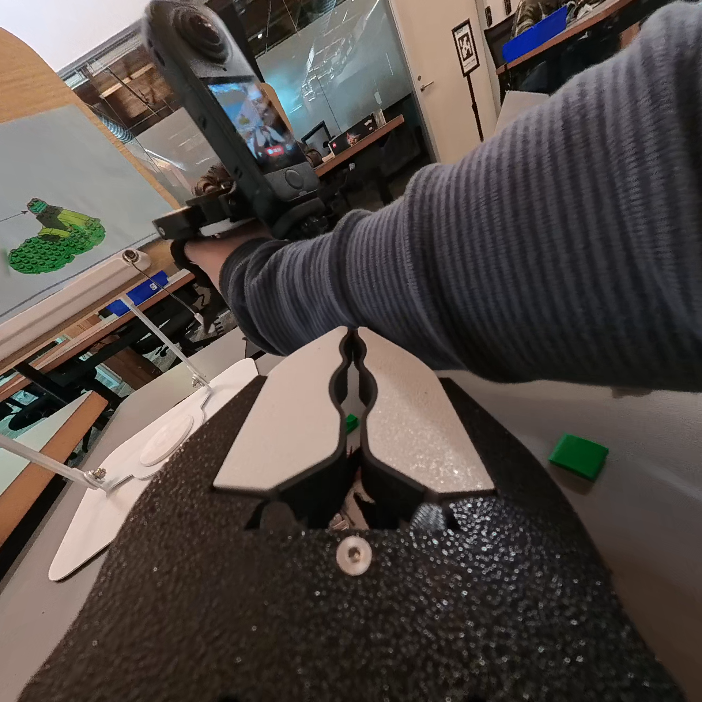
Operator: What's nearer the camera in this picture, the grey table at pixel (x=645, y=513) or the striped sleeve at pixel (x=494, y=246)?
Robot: striped sleeve
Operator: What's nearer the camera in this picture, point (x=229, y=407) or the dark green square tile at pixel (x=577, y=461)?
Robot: point (x=229, y=407)
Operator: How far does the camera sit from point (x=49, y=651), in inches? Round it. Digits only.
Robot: 8
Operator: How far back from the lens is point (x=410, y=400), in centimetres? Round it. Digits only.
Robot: 9
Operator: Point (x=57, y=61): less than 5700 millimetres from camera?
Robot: Yes.
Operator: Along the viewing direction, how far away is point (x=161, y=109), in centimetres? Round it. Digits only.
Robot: 293
